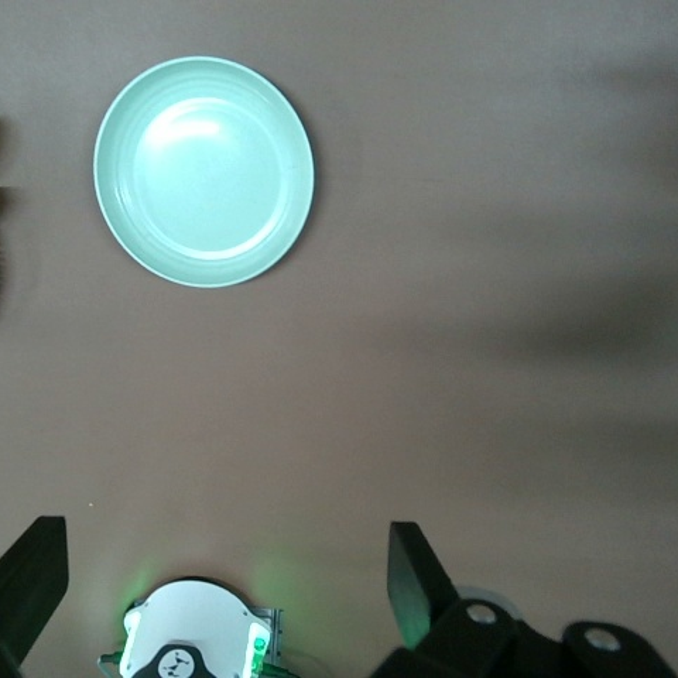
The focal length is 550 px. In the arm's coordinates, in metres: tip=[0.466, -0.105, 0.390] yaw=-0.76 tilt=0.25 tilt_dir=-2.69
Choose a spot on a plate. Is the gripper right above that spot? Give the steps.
Plate: pixel (204, 170)
Going straight down, the gripper lands at: (287, 282)
Error right in the image ≈ -0.076 m
Error up in the image ≈ 0.106 m
Image right, in the arm's axes = (cos(yaw), sin(yaw)) = (cos(-0.76), sin(-0.76)) = (0.725, -0.689)
Image up, in the arm's axes = (-sin(yaw), cos(yaw)) = (0.689, 0.725)
Move = error right × image right + error up × image up = -0.076 × (0.725, -0.689) + 0.106 × (0.689, 0.725) = (0.018, 0.129) m
Goal = tip + move = (0.466, -0.105) + (0.018, 0.129) = (0.484, 0.024) m
Distance to move = √(0.018² + 0.129²) = 0.130 m
Lined up (within 0.02 m)? 0.130 ≥ 0.02, so no
